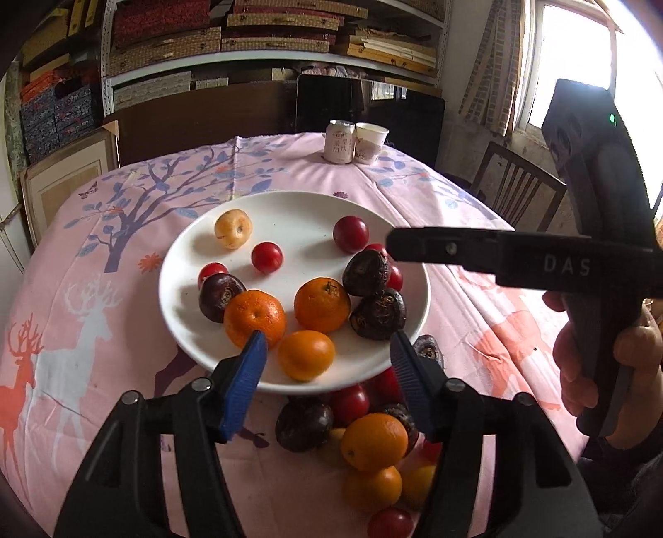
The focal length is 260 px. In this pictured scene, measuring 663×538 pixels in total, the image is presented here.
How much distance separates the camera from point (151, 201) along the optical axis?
347 millimetres

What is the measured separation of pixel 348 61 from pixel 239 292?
4.622 feet

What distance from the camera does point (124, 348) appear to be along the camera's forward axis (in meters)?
0.172

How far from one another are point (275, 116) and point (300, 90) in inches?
6.91

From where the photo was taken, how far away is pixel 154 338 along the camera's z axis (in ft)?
0.614

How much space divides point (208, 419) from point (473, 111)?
172.5cm

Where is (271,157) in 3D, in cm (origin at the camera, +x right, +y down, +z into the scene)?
(-12.3, -25.0, 50.6)

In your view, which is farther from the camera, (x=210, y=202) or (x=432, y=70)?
(x=432, y=70)

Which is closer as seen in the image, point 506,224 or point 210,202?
point 210,202

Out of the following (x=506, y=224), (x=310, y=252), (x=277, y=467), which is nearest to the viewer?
(x=277, y=467)

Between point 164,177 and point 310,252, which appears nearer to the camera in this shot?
point 310,252

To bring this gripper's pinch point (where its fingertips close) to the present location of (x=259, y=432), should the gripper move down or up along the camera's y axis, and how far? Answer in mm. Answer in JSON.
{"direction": "down", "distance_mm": 79}

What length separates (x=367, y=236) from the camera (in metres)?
0.280

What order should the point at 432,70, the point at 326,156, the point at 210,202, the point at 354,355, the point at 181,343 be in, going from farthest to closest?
the point at 432,70 → the point at 326,156 → the point at 210,202 → the point at 354,355 → the point at 181,343

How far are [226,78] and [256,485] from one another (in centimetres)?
139.2

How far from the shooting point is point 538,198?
2.162ft

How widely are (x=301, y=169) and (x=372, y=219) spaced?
239mm

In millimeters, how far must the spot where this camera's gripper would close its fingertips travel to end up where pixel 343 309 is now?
68

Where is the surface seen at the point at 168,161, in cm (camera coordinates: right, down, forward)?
(-37.1, -25.9, 46.8)

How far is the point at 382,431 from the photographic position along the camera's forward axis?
115mm

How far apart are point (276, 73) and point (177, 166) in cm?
91.9

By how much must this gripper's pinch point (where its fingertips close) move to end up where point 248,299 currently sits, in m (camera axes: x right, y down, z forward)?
(-0.056, -0.016, 0.043)

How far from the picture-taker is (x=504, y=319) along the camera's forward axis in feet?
0.805

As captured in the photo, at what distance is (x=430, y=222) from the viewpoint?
37.4cm

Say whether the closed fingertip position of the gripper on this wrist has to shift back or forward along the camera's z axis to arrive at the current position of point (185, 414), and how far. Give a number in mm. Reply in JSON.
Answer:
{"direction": "back", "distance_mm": 71}

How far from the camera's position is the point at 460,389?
0.233 feet

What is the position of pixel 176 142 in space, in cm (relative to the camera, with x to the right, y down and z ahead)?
(-69.5, -59.8, 90.3)
